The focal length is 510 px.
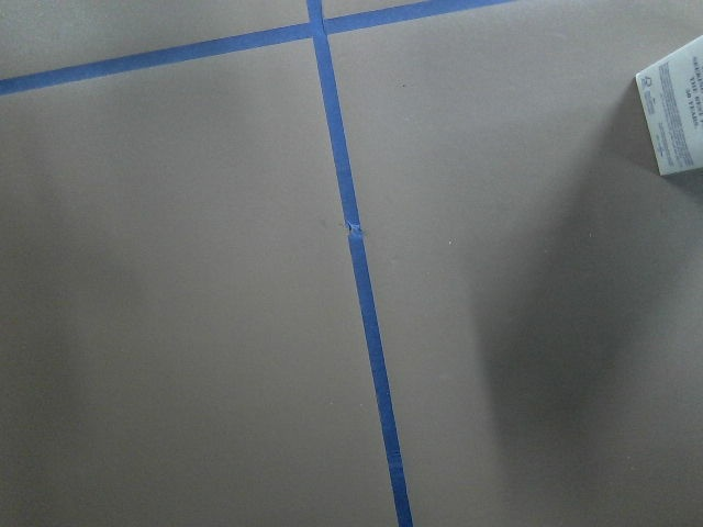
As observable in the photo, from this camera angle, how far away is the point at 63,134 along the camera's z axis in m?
0.337

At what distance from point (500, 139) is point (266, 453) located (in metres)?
0.263

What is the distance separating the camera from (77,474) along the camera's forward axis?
348 millimetres

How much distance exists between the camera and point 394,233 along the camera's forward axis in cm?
34.1

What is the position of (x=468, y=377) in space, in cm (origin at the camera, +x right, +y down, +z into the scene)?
(7.9, 7.5, 34.5)

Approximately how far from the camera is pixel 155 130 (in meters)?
0.337

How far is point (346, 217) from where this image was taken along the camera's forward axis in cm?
34.0

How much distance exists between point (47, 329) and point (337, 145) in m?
0.231

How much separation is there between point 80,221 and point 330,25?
0.209m

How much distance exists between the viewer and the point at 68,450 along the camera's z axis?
34.7cm

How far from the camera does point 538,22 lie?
333 mm

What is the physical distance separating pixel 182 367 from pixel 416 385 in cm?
15.8

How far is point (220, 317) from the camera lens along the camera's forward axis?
34.3 cm

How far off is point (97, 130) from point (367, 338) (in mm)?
226

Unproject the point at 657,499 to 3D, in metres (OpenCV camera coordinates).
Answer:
(0.210, 0.160, 0.349)

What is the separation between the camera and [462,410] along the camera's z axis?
1.137 feet

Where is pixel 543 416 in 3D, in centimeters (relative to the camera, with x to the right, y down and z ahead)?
(13.0, 10.2, 34.7)

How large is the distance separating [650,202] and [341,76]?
0.727 ft
